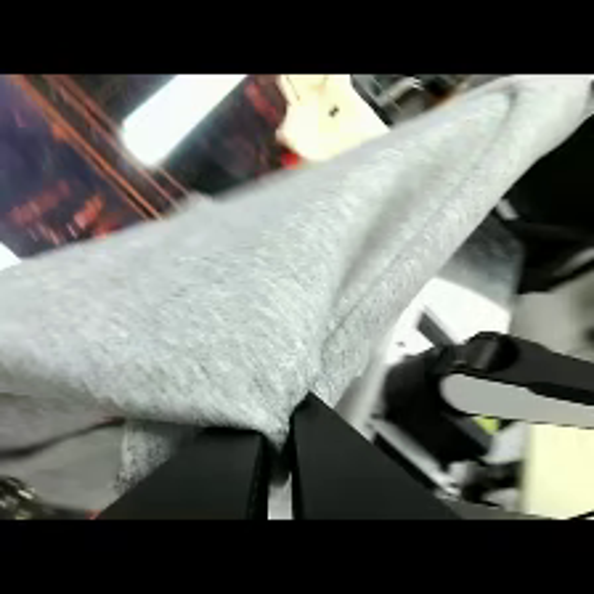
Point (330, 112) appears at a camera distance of 92.5 centimeters.
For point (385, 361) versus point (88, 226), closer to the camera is point (88, 226).
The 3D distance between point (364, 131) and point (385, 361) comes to 35.9 centimeters.
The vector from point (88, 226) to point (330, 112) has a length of 43.6 centimeters.
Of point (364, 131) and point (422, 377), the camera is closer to point (422, 377).
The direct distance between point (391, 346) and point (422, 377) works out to 10.3 centimeters.
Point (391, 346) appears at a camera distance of 83.0 centimeters.
